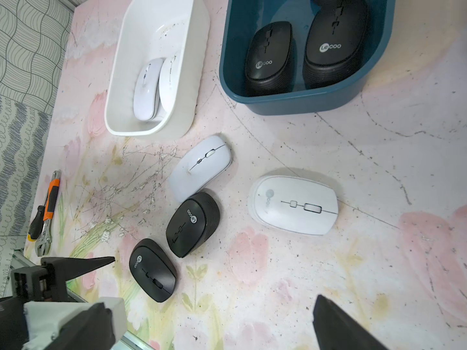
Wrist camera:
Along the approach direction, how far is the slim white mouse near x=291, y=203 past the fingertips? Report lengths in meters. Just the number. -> 0.142
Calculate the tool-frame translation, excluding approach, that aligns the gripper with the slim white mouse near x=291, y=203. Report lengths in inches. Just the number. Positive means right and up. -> [3.4, -1.2]
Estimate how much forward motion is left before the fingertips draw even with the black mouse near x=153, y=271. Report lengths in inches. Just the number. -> 7.0
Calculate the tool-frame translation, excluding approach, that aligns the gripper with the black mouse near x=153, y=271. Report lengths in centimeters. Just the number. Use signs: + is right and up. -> [-8.6, -15.9]
